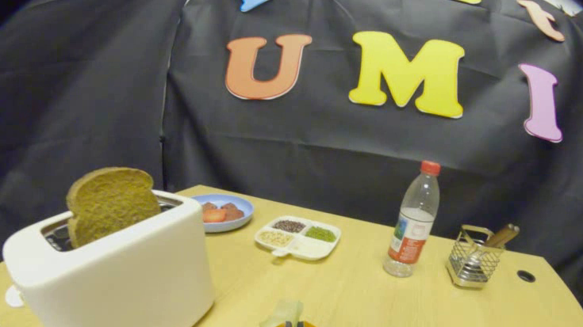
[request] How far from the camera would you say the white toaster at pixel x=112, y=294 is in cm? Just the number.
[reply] 13.5
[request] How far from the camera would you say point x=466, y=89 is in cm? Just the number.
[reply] 64.7
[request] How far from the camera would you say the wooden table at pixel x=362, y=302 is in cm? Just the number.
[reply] 31.0
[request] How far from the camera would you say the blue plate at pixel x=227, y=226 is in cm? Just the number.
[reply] 51.8
